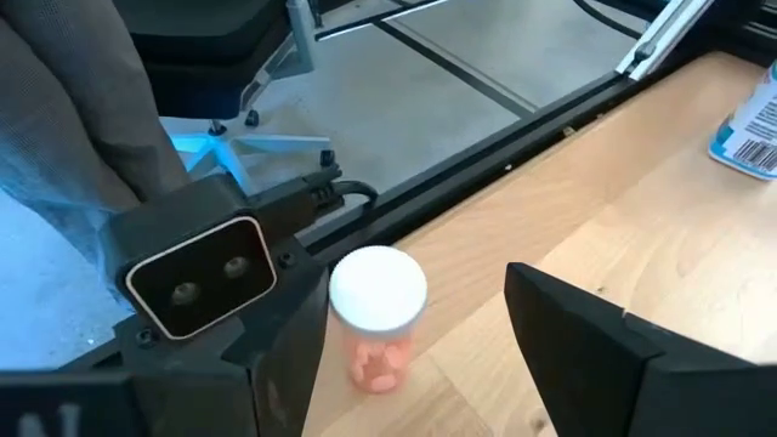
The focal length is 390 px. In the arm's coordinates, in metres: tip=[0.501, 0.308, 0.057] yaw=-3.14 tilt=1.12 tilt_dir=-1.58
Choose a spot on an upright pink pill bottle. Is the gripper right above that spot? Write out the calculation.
Upright pink pill bottle: pixel (378, 318)
Going straight down, the gripper lands at: (424, 282)
Offset right in the picture ≈ -0.013 m
Offset up in the picture ≈ -0.011 m
Picture right, in the arm's axes = (cos(yaw), sin(yaw)) = (cos(-3.14), sin(-3.14)) = (-1.000, -0.002)
Picture up, in the arm's axes = (-sin(yaw), cos(yaw)) = (0.002, -1.000)
Move = offset right × picture right + offset up × picture up = -0.013 × (-1.000, -0.002) + (-0.011) × (0.002, -1.000) = (0.013, 0.011) m
New position = tip + move = (0.501, 0.308) + (0.013, 0.011) = (0.514, 0.319) m
Length of the move = √(0.013² + 0.011²) = 0.017 m
Lined up (within 0.02 m)? 0.017 < 0.02, so yes
